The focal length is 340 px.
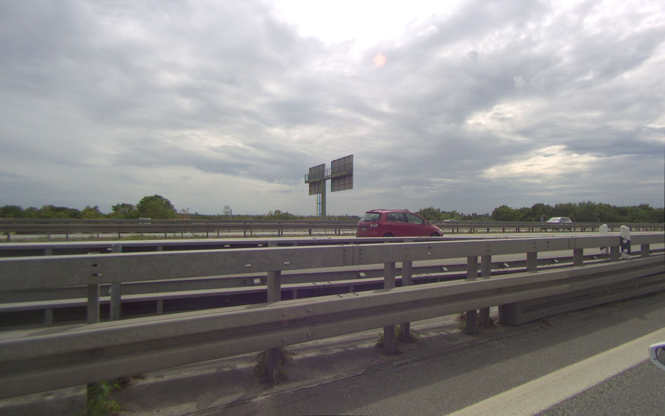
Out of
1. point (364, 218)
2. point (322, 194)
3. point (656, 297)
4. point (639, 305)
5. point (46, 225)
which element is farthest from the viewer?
point (322, 194)

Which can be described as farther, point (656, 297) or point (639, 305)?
point (656, 297)

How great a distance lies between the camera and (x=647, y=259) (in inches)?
263

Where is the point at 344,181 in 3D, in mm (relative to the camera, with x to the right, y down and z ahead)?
(1216, -3763, 45236)

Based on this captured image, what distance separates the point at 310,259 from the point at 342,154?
142 ft

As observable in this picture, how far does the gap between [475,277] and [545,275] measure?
1.10m

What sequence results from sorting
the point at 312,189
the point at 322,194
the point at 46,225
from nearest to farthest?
the point at 46,225
the point at 322,194
the point at 312,189

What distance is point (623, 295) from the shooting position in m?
6.44

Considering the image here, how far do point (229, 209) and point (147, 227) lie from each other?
27.9 meters

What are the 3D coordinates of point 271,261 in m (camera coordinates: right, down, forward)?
(-0.53, 0.41, 2.83)

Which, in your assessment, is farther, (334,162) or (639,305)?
(334,162)

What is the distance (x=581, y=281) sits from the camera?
16.5 feet

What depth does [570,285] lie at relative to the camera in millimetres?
4825

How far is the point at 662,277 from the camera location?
6.98 metres

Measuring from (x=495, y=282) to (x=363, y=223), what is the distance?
31.1 feet

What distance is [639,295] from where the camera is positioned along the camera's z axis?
6.33 metres

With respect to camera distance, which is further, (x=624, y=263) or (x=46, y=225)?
(x=46, y=225)

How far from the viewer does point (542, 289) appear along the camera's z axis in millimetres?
4491

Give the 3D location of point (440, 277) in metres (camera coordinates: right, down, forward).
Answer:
(1.42, 0.87, 4.59)

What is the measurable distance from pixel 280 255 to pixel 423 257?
5.45 feet

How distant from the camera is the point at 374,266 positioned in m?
4.19

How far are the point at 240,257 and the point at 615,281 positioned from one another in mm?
6591

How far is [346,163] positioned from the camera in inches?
1759
